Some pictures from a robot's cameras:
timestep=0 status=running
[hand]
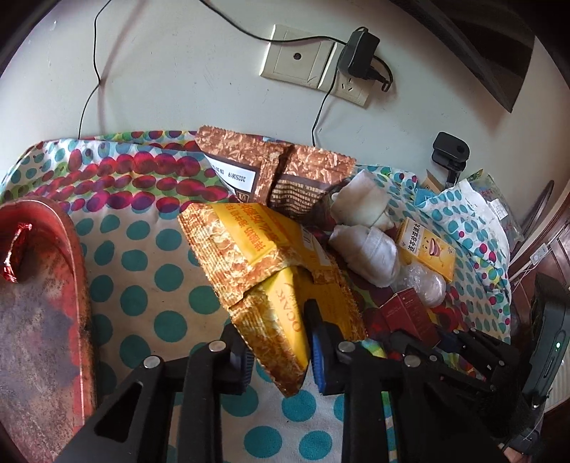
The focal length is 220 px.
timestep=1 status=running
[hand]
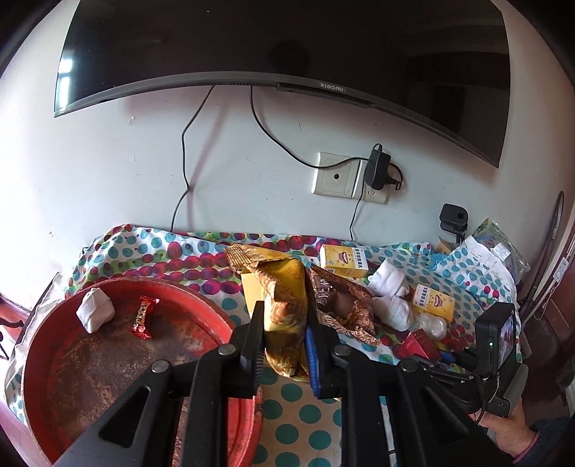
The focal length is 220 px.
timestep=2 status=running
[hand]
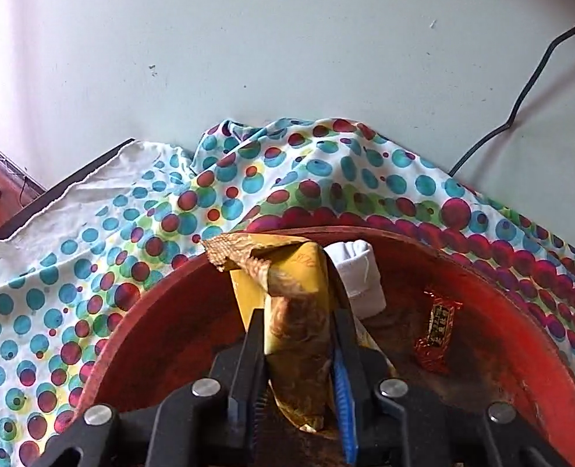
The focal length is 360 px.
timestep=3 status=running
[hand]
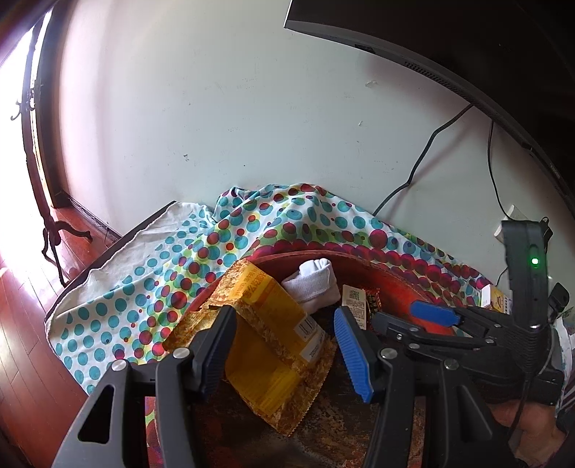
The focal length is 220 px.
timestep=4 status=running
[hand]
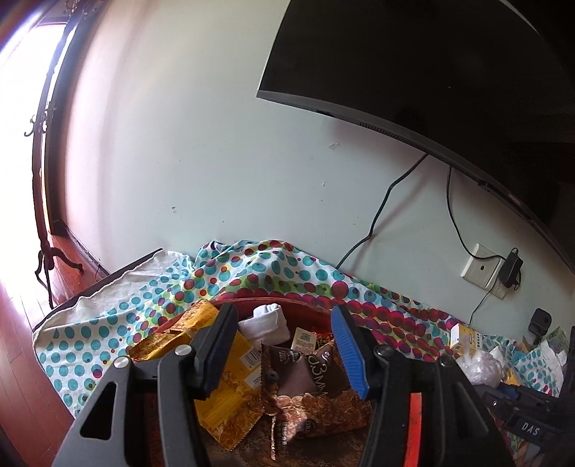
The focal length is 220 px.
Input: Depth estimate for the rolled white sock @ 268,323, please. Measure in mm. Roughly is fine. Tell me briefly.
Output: Looks like 243 mm.
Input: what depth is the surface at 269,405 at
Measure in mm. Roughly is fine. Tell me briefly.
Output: I'd estimate 155 mm.
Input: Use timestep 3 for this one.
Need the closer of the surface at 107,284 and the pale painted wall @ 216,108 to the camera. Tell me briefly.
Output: The surface at 107,284 is closer to the camera.
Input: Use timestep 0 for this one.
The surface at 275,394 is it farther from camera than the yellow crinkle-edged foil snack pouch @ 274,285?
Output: Yes
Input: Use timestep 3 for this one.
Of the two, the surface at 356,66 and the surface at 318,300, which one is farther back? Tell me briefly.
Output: I think the surface at 356,66.
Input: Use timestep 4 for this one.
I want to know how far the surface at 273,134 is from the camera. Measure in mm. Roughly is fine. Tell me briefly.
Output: 413 mm.
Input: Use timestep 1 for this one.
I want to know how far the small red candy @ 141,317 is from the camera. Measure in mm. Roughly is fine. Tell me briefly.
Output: Maybe 240 mm.
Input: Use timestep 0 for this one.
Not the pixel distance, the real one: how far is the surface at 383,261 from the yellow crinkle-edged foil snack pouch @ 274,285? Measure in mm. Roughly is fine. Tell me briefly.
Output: Just about 127 mm.
